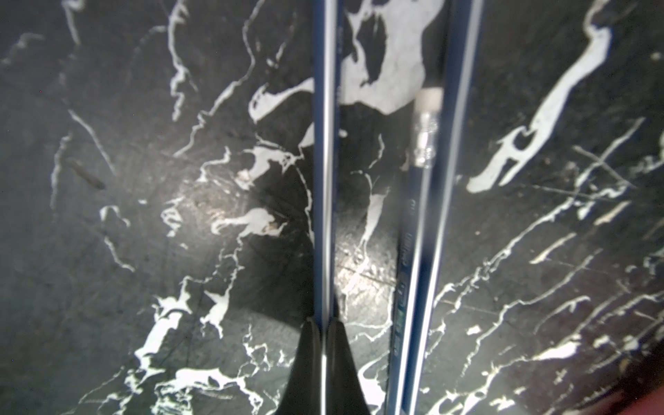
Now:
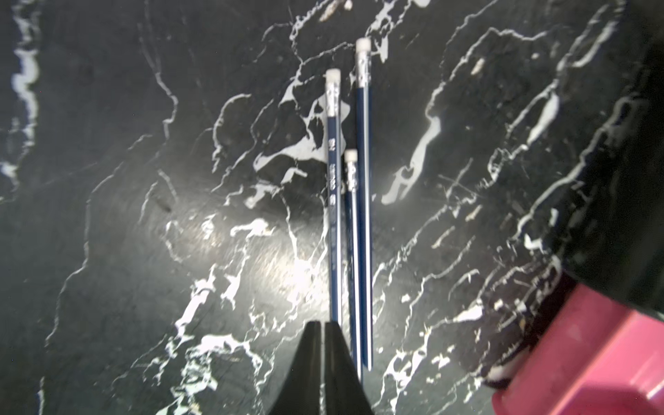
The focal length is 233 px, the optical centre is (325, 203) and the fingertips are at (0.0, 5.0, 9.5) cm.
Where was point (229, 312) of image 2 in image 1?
[215, 341]
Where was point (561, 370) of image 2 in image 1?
out of view
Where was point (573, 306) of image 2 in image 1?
out of view
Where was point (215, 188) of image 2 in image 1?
[180, 150]
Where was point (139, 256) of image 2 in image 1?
[63, 259]
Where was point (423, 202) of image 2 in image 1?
[536, 192]
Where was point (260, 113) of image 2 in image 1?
out of view
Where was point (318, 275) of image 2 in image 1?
[349, 295]
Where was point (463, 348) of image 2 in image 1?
[535, 390]
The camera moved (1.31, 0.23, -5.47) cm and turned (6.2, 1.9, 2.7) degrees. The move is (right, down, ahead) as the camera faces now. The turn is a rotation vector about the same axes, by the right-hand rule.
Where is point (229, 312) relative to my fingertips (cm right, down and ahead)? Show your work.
Same point in image 1: (215, 341)
Lens distortion: small
Corrected for the turn = (215, 341) rotated by (-6.2, -1.9, -2.7) degrees = (204, 386)
Disparity in y = 386 - 312 = 74 px
Pixels from centre = 386 - 203 = 183 px
Depth = (focal length × move down - pixels from centre × move ahead) / disparity = (233 × 0.23 - 183 × (-5.47)) / 74 = (53.59 - (-1001.01)) / 74 = 1054.6 / 74 = 14.3 cm
Right of the camera ≈ -5.8 cm
Down from the camera ≈ 6.2 cm
Offset = (right, down, depth) - fingertips = (-5.8, 6.2, 14.3) - (0.0, 5.0, 9.5) = (-5.8, 1.2, 4.8) cm
Between the fingers? no
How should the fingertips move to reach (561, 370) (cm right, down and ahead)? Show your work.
Same point in image 1: out of view, so can't triangulate
Depth ≈ 15.1 cm
Right of the camera ≈ 15.4 cm
Down from the camera ≈ 10.2 cm
Offset = (right, down, depth) - fingertips = (15.4, 10.2, 15.1) - (0.0, 5.0, 9.5) = (15.4, 5.2, 5.6) cm
Between the fingers? no
